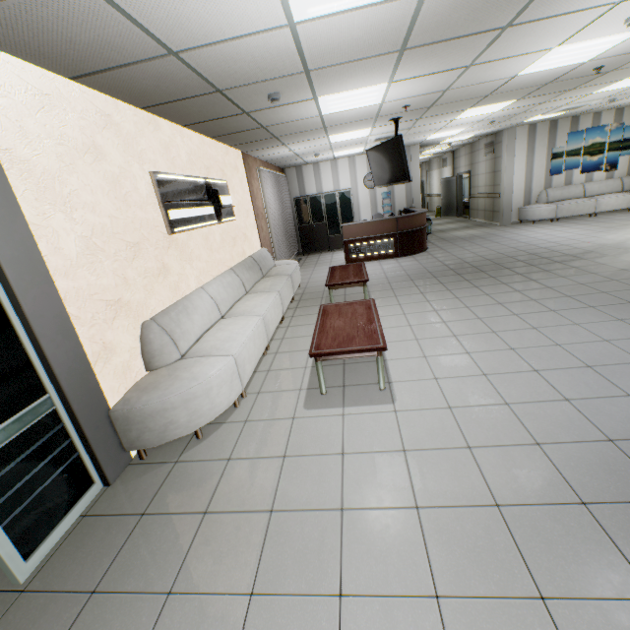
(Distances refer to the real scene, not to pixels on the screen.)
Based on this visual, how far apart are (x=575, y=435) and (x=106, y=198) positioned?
14.9ft

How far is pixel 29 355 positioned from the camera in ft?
7.33

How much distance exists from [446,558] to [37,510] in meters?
2.70

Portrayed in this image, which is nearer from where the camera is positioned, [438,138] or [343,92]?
[343,92]

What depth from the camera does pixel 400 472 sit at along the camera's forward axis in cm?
236

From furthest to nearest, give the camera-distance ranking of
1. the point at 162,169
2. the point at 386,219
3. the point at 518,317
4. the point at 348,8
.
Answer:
the point at 386,219 > the point at 518,317 > the point at 162,169 > the point at 348,8

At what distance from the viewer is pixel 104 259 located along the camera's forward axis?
9.60ft

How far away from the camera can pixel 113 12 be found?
6.51 feet

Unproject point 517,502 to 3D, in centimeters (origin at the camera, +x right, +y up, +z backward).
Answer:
(130, -120, -202)

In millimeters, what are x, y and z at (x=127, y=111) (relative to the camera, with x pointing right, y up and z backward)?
(-2068, 2242, -3475)

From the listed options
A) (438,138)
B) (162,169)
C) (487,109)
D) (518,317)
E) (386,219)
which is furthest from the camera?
(438,138)

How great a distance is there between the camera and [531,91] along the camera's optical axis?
594 centimetres

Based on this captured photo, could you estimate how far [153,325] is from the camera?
3.26m

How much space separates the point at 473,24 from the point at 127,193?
3.76 metres

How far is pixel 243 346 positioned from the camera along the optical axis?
3629 millimetres

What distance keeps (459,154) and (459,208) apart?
2.59 meters

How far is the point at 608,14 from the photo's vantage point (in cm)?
319

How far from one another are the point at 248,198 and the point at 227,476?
6.37 metres

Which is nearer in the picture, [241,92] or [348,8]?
[348,8]

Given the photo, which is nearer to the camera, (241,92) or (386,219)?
(241,92)

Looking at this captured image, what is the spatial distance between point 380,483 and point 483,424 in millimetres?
1077

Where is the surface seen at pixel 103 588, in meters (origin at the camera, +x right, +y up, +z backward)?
(-1.29, -1.66, -1.92)

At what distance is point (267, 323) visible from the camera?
4.63 metres
